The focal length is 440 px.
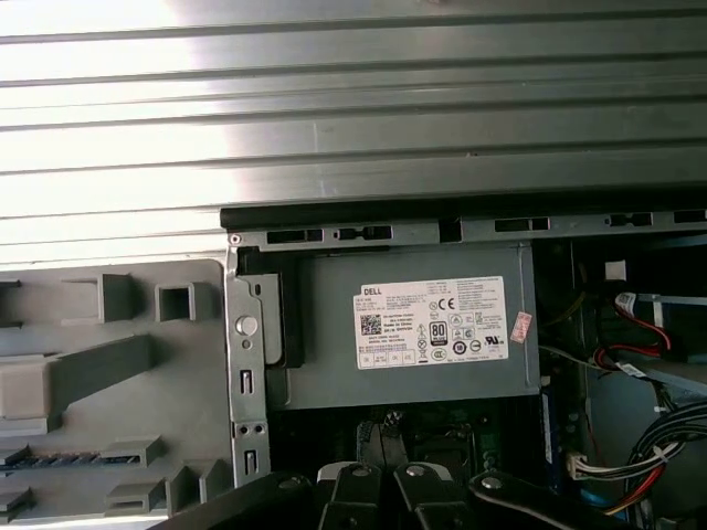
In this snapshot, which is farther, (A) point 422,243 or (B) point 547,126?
(B) point 547,126

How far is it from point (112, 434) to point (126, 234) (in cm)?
17.0

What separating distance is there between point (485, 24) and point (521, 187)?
0.490 feet

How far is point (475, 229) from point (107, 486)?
0.365m

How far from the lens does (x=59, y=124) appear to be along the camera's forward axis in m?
0.379

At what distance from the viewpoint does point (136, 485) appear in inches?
14.09

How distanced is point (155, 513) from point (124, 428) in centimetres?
7.3

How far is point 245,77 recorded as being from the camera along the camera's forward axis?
1.254ft

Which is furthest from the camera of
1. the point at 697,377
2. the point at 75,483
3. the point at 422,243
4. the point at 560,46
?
the point at 560,46

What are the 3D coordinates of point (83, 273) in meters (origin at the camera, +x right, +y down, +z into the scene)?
(-0.228, 0.002, 0.368)

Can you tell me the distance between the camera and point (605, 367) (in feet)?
1.111

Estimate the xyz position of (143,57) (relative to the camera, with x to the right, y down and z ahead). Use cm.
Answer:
(-18.4, -18.7, 38.1)

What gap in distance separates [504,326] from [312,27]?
31.4 centimetres

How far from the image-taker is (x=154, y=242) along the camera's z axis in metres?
0.377

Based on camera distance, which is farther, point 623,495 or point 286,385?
point 623,495

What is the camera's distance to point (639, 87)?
38.8cm

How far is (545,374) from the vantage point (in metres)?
0.359

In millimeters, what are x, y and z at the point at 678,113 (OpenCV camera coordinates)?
(292, -141, 387)

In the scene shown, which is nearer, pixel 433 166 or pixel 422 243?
pixel 422 243

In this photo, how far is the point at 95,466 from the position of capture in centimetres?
36.3

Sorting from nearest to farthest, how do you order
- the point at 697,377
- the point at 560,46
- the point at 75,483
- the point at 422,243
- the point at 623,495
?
1. the point at 422,243
2. the point at 697,377
3. the point at 623,495
4. the point at 75,483
5. the point at 560,46

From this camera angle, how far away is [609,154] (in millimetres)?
385

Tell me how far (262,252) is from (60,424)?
0.941ft
